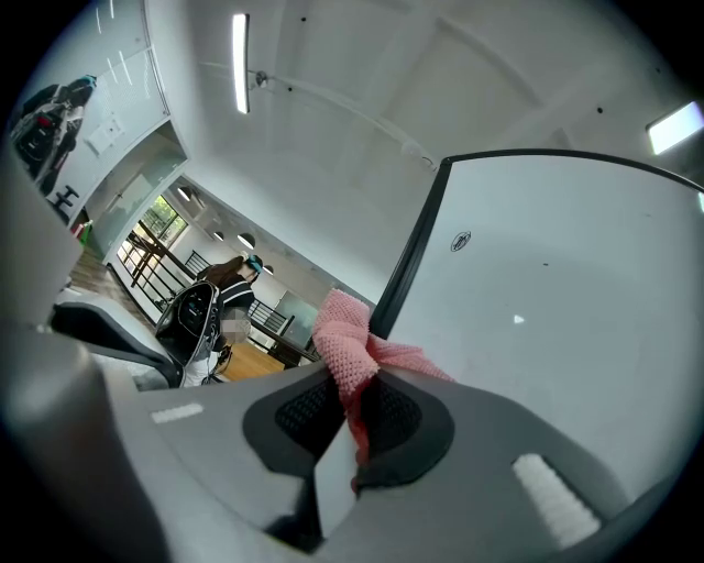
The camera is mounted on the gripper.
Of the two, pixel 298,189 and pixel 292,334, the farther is pixel 292,334.
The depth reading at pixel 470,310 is 0.12 metres.
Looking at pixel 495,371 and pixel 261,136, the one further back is pixel 261,136.
